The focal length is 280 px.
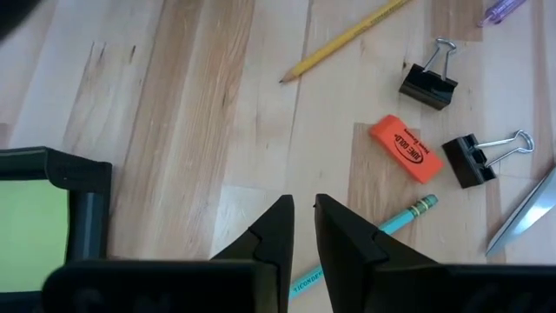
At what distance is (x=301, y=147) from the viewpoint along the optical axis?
7.88 inches

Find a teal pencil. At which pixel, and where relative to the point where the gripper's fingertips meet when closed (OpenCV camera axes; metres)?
(401, 217), offset (0.068, 0.019, 0.071)

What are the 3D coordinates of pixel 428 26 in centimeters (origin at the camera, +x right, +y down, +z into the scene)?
(11.5, -10.2, 21.5)

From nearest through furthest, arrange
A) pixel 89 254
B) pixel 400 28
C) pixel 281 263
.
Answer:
1. pixel 281 263
2. pixel 89 254
3. pixel 400 28

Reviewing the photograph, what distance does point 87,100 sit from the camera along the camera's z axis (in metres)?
0.221

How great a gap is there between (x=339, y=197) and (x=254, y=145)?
0.227ft

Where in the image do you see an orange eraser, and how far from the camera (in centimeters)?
[407,149], 18.8 centimeters

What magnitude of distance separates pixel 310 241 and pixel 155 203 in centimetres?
11.2

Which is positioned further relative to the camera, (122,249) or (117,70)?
(117,70)

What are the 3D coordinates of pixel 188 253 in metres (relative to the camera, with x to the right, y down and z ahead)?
(-0.062, 0.063, 0.189)

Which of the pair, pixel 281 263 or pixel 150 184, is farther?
pixel 150 184

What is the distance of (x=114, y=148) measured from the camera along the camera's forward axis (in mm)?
210

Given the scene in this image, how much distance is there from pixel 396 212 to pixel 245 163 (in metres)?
0.108

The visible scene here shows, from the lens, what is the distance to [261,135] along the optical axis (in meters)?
0.204

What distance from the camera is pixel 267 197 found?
194 mm

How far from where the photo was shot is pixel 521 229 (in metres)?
0.176

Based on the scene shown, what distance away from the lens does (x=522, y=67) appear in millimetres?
203

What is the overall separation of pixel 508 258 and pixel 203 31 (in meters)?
0.269

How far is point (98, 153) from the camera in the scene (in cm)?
21.0
